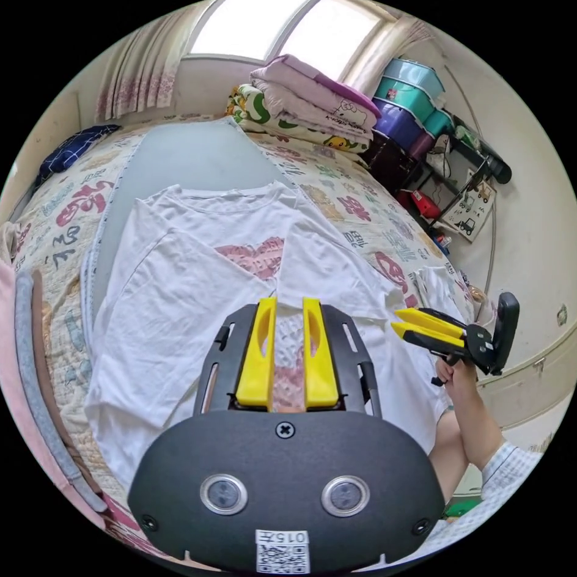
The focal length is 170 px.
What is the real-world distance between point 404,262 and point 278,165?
535mm

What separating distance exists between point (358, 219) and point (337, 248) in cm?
24.9

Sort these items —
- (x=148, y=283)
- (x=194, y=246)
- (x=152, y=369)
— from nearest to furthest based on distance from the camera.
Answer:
(x=152, y=369) → (x=148, y=283) → (x=194, y=246)

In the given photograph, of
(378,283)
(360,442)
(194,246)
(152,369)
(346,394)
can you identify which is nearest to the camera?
(360,442)

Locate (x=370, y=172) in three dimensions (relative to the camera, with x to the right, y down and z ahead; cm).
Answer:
(69.8, -100.1, 117.6)

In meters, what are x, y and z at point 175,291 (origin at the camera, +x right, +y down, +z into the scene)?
(-0.141, 0.003, 0.188)

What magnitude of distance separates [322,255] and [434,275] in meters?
0.418

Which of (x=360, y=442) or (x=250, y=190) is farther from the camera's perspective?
(x=250, y=190)

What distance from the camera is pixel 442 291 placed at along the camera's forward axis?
429 mm

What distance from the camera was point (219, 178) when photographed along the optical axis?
0.349 m

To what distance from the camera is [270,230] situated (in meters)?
0.305

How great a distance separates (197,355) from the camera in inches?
6.42

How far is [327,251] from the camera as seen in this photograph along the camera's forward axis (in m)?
0.329

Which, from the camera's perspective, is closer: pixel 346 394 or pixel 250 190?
pixel 346 394

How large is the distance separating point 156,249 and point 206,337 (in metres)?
0.149

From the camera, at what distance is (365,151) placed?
3.514ft

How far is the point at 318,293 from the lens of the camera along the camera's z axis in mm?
264

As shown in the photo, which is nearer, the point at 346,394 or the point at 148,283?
the point at 346,394

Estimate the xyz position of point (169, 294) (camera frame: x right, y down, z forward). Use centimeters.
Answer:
(-14.8, 0.6, 18.3)

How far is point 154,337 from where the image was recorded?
153 millimetres

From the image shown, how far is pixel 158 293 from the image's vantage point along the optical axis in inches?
6.99

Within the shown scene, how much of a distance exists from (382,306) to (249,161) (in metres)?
0.543

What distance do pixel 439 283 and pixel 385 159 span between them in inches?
53.99
